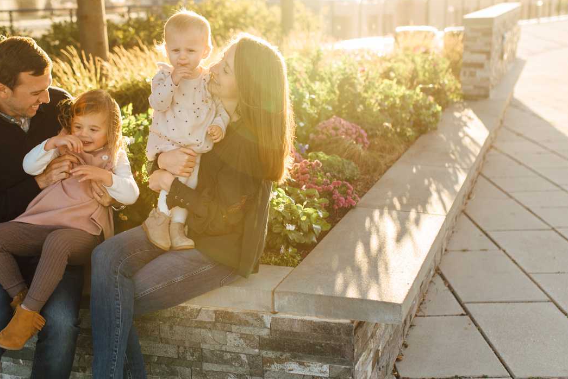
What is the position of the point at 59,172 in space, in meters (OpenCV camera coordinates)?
(-0.93, -0.07, 2.78)

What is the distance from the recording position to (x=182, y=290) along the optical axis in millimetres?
2691

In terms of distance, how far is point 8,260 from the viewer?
2.66 metres

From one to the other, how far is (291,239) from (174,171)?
0.80 m

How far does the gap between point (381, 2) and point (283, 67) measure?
16.6 metres

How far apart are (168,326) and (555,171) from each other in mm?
4754

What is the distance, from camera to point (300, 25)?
13.6 m

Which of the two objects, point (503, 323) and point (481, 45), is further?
point (481, 45)

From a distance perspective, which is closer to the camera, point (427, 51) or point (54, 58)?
point (54, 58)

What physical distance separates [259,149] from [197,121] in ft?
0.96

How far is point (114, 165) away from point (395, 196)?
6.56ft

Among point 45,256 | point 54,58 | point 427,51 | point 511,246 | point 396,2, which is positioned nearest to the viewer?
point 45,256

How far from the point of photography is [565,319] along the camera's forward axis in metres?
3.69

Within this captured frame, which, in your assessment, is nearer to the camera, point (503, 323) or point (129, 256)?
point (129, 256)

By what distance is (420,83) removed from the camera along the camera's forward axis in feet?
25.1

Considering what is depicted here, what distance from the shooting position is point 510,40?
37.0 feet

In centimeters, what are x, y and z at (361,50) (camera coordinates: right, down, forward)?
(101, -182, 889)

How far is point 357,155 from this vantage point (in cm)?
494

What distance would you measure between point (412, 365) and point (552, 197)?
2958 mm

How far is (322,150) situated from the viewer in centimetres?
487

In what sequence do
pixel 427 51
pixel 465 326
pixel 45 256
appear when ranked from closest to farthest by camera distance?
pixel 45 256 → pixel 465 326 → pixel 427 51

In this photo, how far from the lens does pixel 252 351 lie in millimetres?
2752

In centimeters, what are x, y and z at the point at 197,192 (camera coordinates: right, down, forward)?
(-36, 1, 277)
